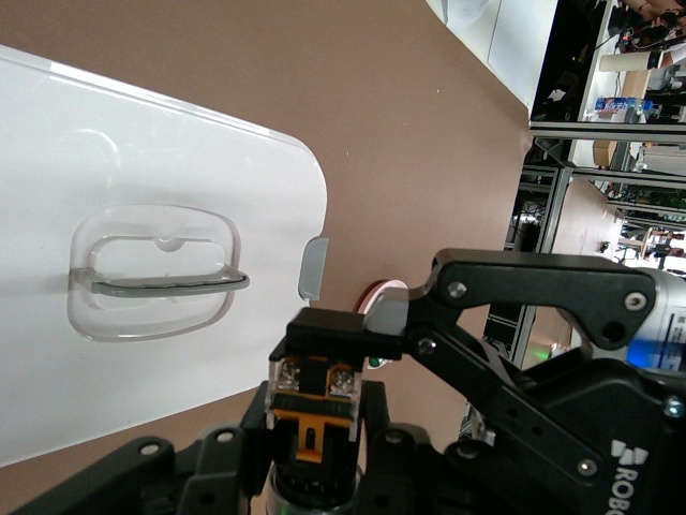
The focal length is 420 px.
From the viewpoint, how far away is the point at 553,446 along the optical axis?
11.4cm

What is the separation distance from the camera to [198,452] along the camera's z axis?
11.8 cm

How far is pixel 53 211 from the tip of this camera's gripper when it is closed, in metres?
0.19

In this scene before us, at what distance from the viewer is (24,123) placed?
215 millimetres

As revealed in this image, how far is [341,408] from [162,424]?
0.48 meters

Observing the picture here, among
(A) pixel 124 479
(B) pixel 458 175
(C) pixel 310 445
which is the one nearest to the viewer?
(A) pixel 124 479

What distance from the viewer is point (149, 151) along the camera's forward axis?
26.8 cm

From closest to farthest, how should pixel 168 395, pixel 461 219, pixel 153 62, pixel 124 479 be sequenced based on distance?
pixel 124 479 → pixel 168 395 → pixel 153 62 → pixel 461 219

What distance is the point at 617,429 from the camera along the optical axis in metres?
0.12

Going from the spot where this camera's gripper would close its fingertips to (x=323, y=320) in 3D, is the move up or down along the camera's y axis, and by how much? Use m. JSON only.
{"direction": "up", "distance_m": 0.044}

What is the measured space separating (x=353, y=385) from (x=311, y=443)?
0.02m

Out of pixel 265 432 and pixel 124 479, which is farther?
pixel 265 432

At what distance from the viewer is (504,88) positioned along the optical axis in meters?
1.06

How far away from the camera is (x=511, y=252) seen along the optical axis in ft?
0.44

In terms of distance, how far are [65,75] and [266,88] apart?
1.023 feet

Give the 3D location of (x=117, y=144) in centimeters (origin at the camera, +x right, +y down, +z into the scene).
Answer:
(-14.0, -7.2, 25.2)

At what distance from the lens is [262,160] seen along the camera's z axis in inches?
13.34

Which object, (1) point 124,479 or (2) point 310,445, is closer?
(1) point 124,479

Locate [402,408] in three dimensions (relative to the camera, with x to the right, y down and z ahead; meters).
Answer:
(0.139, 0.362, 1.029)

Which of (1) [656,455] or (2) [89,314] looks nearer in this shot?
(1) [656,455]

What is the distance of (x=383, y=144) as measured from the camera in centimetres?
72.0

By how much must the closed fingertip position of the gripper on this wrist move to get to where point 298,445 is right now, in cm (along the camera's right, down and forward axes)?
(-0.3, -1.0, -4.7)

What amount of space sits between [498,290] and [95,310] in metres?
0.25

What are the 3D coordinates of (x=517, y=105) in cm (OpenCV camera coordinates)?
(47.8, -43.7, 115.6)

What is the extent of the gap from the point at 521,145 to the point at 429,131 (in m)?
0.57

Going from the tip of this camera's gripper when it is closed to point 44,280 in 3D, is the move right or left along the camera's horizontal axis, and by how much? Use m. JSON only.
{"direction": "left", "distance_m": 0.165}

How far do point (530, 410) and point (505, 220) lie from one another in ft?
4.16
